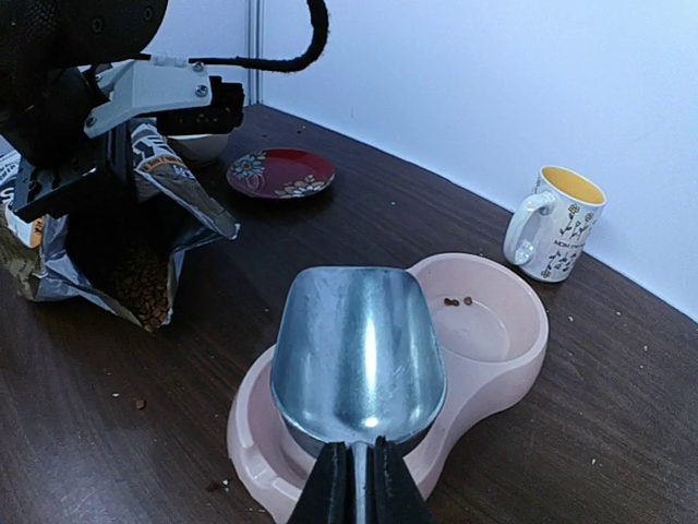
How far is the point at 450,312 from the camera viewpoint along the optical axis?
0.351 metres

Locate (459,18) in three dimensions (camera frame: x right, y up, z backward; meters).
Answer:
(0.163, 0.373, -0.473)

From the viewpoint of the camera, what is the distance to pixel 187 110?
0.180m

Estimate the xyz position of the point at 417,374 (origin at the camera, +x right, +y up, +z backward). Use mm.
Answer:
(22, -40, -123)

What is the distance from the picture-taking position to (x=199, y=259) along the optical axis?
38.9 cm

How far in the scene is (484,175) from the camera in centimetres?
57.7

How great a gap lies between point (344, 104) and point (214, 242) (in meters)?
0.432

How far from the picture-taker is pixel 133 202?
0.244 metres

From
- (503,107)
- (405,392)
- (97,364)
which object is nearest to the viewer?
(405,392)

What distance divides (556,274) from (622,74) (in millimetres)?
290

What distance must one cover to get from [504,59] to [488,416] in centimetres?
47.9

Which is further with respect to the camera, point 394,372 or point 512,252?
point 512,252

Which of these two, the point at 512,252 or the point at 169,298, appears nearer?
the point at 169,298

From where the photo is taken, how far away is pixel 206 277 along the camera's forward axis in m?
0.368

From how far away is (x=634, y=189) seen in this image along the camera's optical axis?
0.416 m

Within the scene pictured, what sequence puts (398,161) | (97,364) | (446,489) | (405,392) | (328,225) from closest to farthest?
(405,392), (446,489), (97,364), (328,225), (398,161)

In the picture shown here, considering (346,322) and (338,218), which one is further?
(338,218)

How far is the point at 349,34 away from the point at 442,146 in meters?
0.281

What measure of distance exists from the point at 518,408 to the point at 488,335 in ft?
0.253

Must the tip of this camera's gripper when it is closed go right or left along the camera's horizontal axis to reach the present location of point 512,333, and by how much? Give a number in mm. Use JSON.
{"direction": "right", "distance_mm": 148}

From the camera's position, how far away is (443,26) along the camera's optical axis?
19.57 inches

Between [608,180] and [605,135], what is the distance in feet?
0.215

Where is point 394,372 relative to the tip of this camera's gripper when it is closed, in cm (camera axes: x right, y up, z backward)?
(1.2, 1.5, -3.3)

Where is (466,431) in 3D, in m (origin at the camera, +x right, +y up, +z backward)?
(0.090, -0.138, -0.267)

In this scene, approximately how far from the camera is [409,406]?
11.5 centimetres

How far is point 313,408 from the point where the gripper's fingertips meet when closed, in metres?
0.025

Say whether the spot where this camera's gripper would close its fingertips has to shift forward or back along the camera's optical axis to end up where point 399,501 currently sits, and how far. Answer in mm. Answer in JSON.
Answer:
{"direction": "back", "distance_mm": 30}
